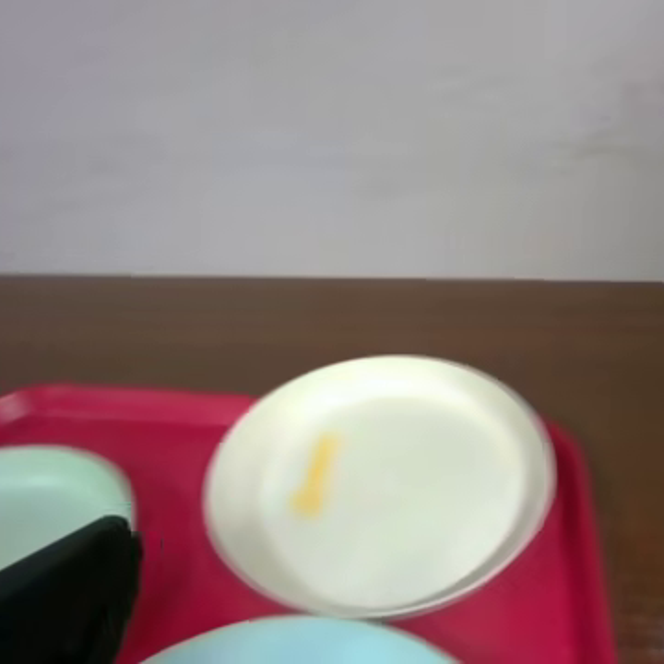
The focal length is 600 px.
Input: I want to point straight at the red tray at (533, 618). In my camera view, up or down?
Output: Down.
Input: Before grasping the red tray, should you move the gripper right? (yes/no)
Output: Yes.
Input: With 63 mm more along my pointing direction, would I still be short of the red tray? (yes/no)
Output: Yes.
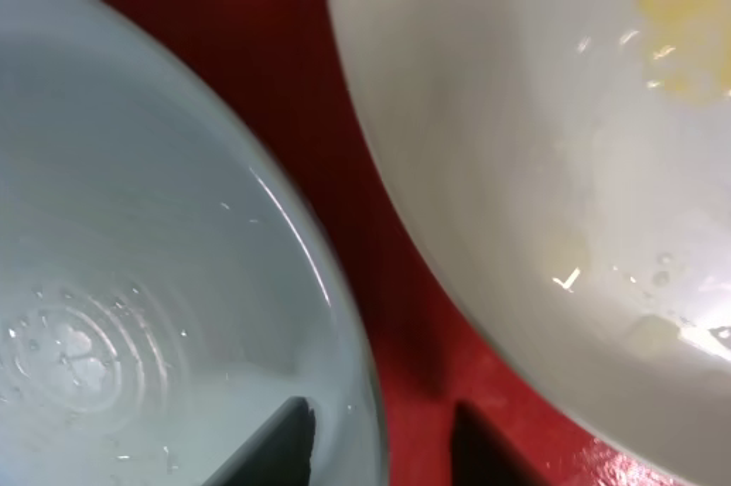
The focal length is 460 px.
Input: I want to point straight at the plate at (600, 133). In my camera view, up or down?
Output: Up.
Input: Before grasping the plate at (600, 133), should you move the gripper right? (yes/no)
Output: Yes.
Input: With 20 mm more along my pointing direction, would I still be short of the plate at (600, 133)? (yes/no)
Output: No.
